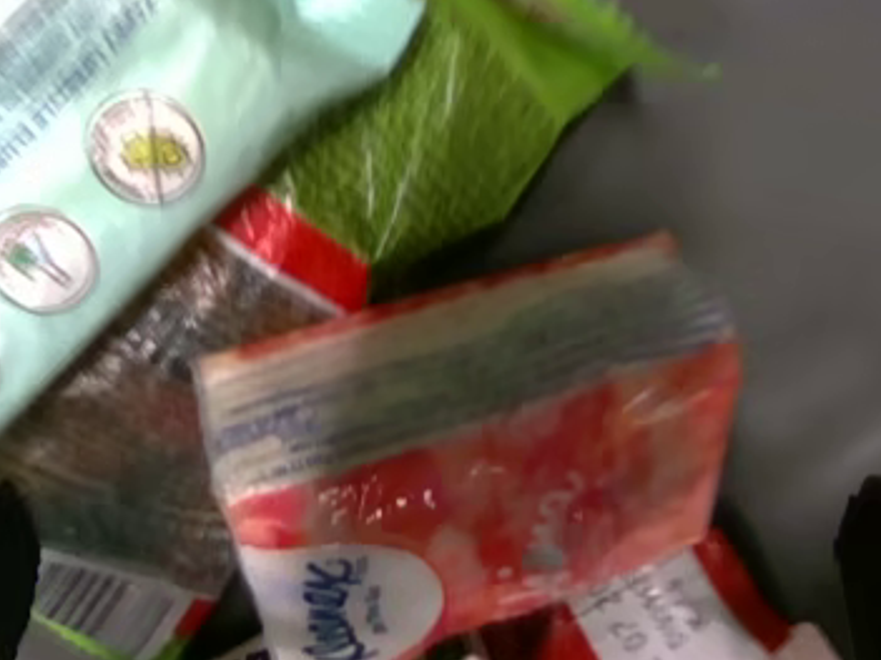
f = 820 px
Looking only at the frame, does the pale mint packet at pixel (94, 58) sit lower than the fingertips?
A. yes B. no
B
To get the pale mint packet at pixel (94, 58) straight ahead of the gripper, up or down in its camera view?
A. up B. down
A
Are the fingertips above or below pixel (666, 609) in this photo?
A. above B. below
A
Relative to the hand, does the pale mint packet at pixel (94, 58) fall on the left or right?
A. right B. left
B
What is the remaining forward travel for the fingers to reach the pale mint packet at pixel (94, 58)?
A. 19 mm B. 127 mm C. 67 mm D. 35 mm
A
